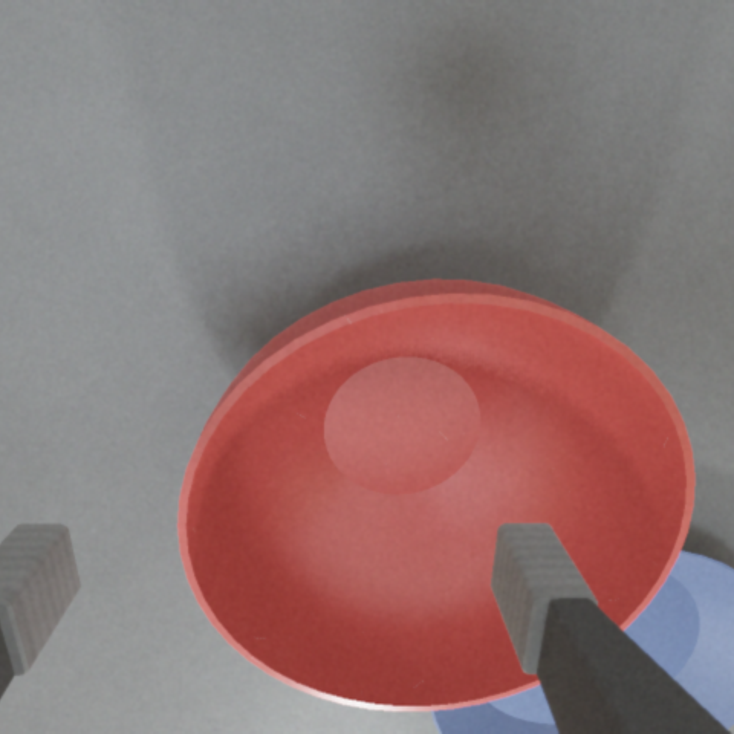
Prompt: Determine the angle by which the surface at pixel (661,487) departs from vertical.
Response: 4°

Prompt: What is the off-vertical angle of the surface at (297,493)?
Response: 49°

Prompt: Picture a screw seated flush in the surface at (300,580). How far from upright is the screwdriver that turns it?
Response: 63°

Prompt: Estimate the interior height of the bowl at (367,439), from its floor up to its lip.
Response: 6.7 centimeters

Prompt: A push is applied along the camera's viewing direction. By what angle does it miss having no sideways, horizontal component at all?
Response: 23°

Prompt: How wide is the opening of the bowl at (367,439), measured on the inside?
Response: 14.6 centimeters

